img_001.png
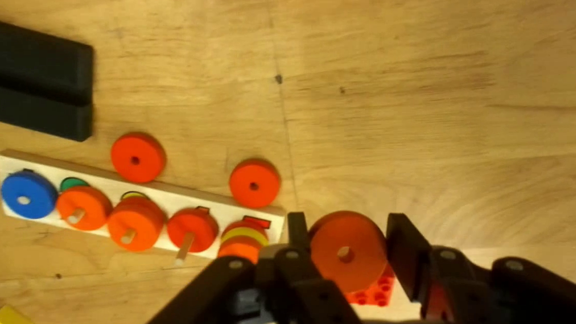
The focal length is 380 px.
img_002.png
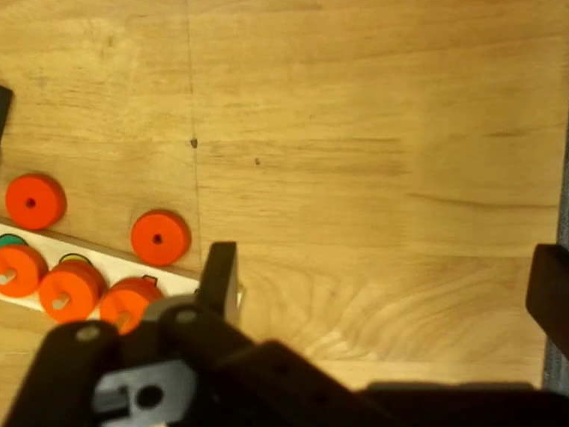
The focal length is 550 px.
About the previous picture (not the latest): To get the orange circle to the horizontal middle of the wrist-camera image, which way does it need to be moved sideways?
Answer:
right
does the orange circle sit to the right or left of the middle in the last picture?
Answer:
left
